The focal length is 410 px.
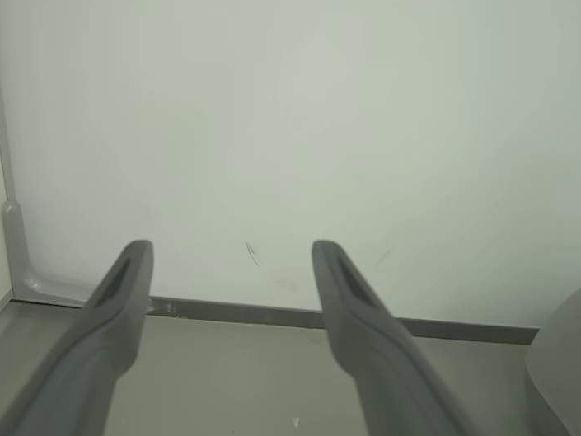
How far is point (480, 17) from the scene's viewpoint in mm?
614

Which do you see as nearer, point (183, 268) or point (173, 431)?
point (173, 431)

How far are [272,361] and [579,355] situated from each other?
1.550 feet

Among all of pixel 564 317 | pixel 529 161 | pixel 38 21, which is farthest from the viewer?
pixel 529 161

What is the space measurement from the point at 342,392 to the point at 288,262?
0.246 m

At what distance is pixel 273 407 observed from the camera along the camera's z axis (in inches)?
26.84

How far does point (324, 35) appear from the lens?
0.605 metres

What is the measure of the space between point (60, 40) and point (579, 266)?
1.039 meters

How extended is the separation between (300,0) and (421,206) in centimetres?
41.3

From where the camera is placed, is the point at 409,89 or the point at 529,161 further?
the point at 529,161

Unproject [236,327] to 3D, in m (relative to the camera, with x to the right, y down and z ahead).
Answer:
(-0.109, 0.223, 0.826)

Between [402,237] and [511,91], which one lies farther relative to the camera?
[402,237]

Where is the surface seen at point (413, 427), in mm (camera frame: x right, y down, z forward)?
(19, 32, 65)

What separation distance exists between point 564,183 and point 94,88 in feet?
2.719

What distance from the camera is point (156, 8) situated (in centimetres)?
56.0

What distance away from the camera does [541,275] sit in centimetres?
86.5

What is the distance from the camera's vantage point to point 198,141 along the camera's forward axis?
2.167 feet

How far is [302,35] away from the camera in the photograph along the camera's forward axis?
60.2cm

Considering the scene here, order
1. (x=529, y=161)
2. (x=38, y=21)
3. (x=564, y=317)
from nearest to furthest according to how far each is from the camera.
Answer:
(x=38, y=21)
(x=564, y=317)
(x=529, y=161)

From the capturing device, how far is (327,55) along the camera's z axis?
62.0cm

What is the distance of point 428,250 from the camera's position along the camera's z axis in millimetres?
809

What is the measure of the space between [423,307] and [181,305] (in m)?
0.497

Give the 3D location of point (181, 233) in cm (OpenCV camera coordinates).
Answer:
(-20.2, 2.9, 73.9)
